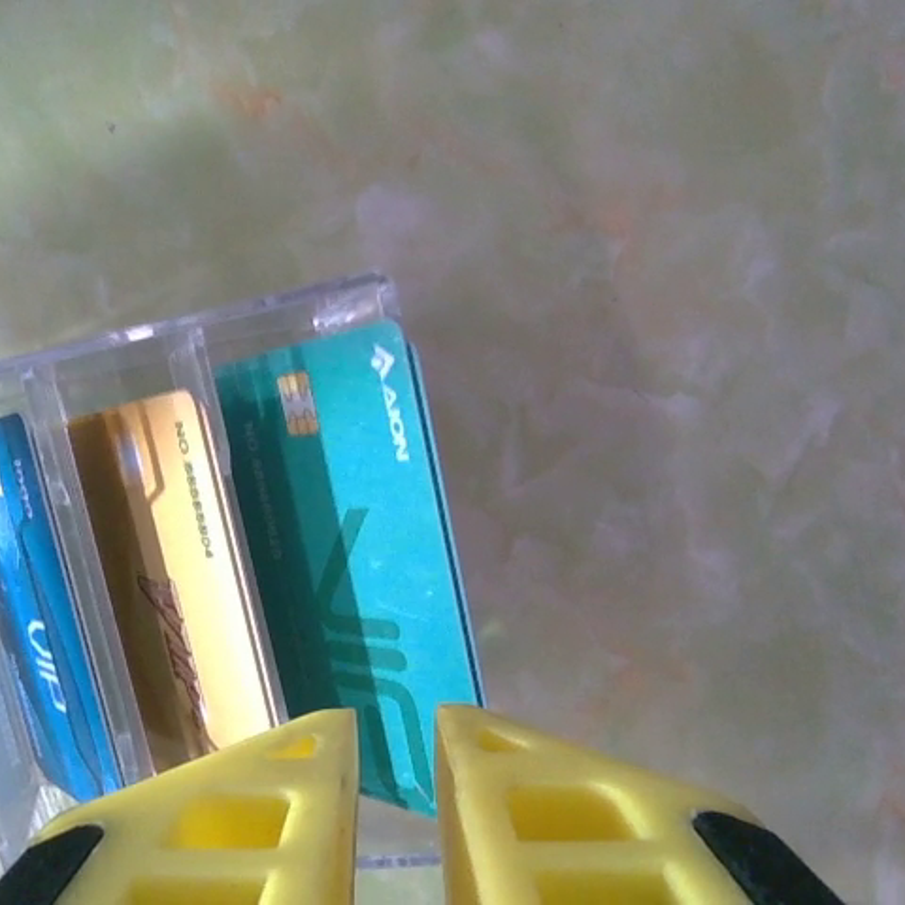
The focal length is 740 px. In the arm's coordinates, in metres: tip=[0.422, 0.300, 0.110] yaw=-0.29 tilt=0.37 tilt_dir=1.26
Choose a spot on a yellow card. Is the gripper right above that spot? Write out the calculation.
Yellow card: at (189, 566)
Spot straight below the gripper: (392, 652)
Error right in the image ≈ -0.037 m
Error up in the image ≈ 0.013 m
Image right, in the arm's axes = (cos(yaw), sin(yaw)) = (cos(-0.29), sin(-0.29)) = (0.958, -0.286)
Image up, in the arm's axes = (-sin(yaw), cos(yaw)) = (0.286, 0.958)
Move = error right · image right + error up · image up = -0.037 · (0.958, -0.286) + 0.013 · (0.286, 0.958) = (-0.032, 0.023) m
Target = tip + move = (0.422, 0.300) + (-0.032, 0.023) = (0.390, 0.323) m
Distance to move = √((-0.032)² + 0.023²) = 0.039 m
Lined up (within 0.02 m)? 0.039 ≥ 0.02, so no
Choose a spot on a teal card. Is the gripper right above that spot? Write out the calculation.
Teal card: at (349, 566)
Spot straight below the gripper: (392, 652)
Error right in the image ≈ -0.007 m
Error up in the image ≈ 0.014 m
Image right, in the arm's axes = (cos(yaw), sin(yaw)) = (cos(-0.29), sin(-0.29)) = (0.958, -0.286)
Image up, in the arm's axes = (-sin(yaw), cos(yaw)) = (0.286, 0.958)
Move = error right · image right + error up · image up = -0.007 · (0.958, -0.286) + 0.014 · (0.286, 0.958) = (-0.003, 0.015) m
Target = tip + move = (0.422, 0.300) + (-0.003, 0.015) = (0.419, 0.315) m
Distance to move = √((-0.003)² + 0.015²) = 0.015 m
Lined up (within 0.02 m)? 0.015 < 0.02, so yes
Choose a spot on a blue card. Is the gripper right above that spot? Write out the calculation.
Blue card: at (29, 585)
Spot straight below the gripper: (392, 652)
Error right in the image ≈ -0.077 m
Error up in the image ≈ 0.006 m
Image right, in the arm's axes = (cos(yaw), sin(yaw)) = (cos(-0.29), sin(-0.29)) = (0.958, -0.286)
Image up, in the arm's axes = (-sin(yaw), cos(yaw)) = (0.286, 0.958)
Move = error right · image right + error up · image up = -0.077 · (0.958, -0.286) + 0.006 · (0.286, 0.958) = (-0.072, 0.028) m
Target = tip + move = (0.422, 0.300) + (-0.072, 0.028) = (0.350, 0.328) m
Distance to move = √((-0.072)² + 0.028²) = 0.077 m
Lined up (within 0.02 m)? 0.077 ≥ 0.02, so no
